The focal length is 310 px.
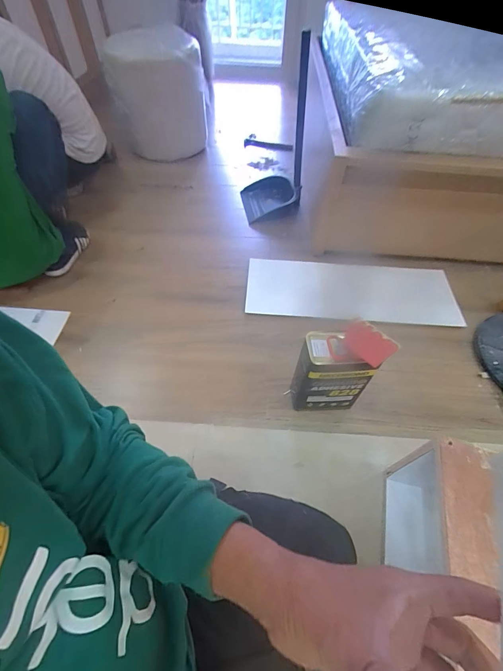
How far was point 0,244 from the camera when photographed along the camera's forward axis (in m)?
0.91

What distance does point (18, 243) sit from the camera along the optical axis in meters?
0.92

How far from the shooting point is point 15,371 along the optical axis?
0.19 m

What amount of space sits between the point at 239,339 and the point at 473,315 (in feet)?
2.57

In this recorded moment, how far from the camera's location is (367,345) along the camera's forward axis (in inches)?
26.35

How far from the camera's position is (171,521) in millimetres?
250

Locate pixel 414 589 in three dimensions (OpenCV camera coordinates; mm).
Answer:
(99, 155, 192)

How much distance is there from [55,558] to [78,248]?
1.14m

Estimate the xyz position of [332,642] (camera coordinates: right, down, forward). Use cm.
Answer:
(4.2, 15.7, 16.1)

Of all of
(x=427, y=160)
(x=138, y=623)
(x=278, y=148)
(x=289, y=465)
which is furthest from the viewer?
(x=278, y=148)

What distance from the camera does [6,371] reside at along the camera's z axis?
0.19 meters

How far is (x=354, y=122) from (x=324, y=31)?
1085 mm

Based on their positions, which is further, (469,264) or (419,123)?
(469,264)

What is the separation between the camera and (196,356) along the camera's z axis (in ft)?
3.08

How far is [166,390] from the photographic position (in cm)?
86.9

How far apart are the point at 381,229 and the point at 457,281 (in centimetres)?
33.5

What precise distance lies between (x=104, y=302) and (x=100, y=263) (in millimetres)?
194

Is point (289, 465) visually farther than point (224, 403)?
No

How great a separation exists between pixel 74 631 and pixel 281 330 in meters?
0.84

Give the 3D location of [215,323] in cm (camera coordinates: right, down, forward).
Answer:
(-11.7, -3.8, 101.6)

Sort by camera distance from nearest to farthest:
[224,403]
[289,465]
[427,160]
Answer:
[289,465] < [224,403] < [427,160]

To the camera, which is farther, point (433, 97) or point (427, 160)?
point (427, 160)

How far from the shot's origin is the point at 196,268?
117.3cm
